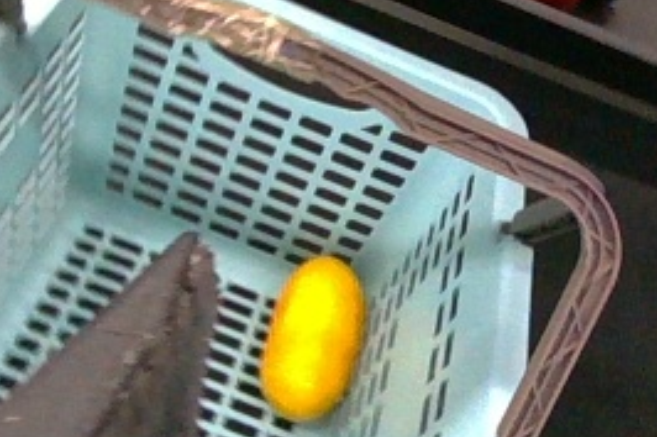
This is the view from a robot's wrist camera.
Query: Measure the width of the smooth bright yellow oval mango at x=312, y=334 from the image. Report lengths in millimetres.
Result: roughly 59 mm
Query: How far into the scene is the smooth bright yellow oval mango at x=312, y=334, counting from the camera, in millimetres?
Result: roughly 594 mm
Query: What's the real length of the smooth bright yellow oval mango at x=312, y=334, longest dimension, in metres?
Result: roughly 0.106 m
